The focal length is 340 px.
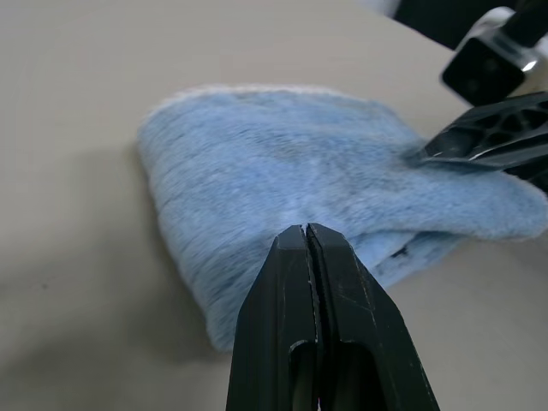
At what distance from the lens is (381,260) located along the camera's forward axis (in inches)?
5.14

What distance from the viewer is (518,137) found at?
0.488 feet

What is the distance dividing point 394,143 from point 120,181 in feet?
0.424

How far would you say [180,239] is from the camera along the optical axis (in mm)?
116

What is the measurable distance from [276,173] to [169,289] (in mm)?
60

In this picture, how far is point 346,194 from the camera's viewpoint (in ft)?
0.422

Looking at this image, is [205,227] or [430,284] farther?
[430,284]

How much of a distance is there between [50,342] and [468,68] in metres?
0.238

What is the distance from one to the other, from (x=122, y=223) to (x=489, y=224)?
15.0 centimetres

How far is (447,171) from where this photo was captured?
15.1 cm

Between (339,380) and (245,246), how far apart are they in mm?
54

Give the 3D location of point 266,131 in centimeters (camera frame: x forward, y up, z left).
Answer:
(14.9, 3.3, 0.3)

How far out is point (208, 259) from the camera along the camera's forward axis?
0.107m

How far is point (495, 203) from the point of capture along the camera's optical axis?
0.140m

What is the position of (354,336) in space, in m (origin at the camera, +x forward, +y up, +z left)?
(0.058, -0.022, -0.014)

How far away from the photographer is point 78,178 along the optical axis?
0.497 ft

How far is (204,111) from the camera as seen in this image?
15.4 cm

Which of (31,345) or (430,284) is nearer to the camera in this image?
(31,345)

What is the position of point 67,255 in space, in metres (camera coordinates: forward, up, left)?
(0.125, -0.018, 0.077)

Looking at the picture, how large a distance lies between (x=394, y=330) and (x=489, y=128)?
0.435 feet
